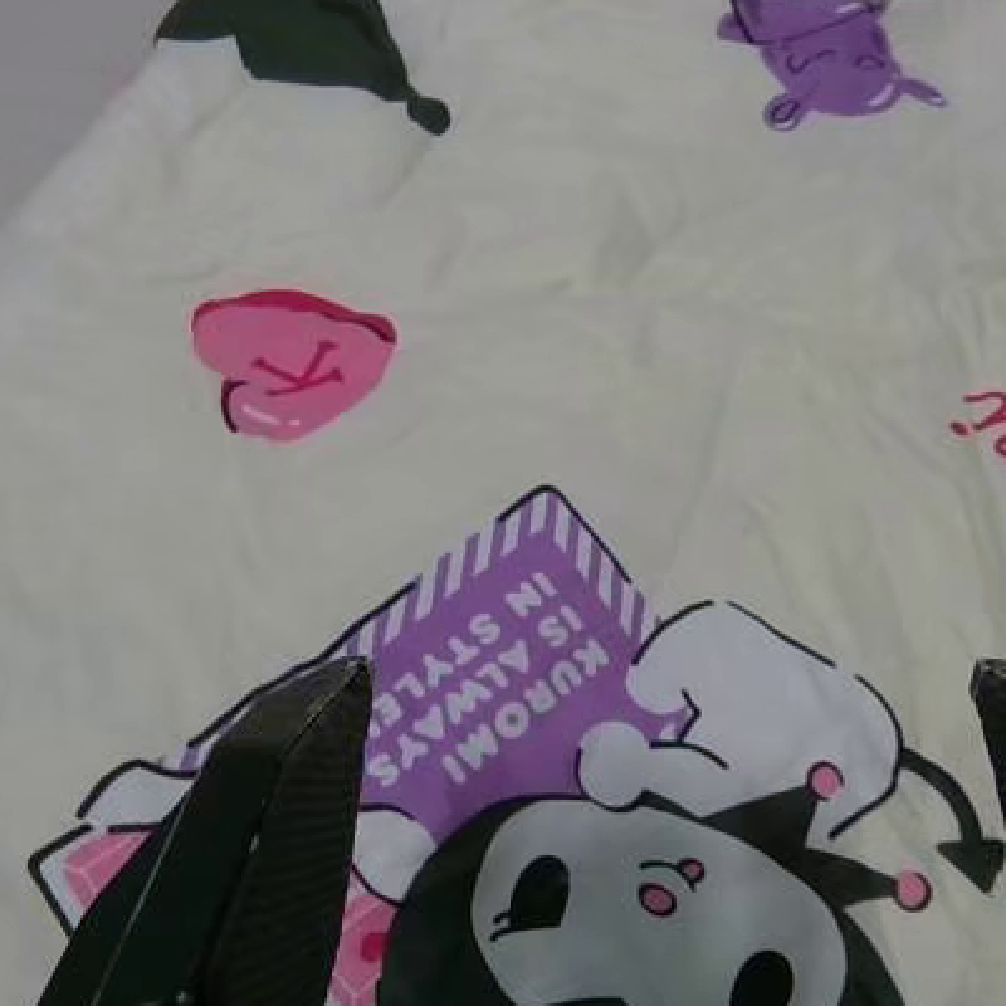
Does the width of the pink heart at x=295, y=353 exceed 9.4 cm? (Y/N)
N
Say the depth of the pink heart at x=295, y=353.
~36.8 cm
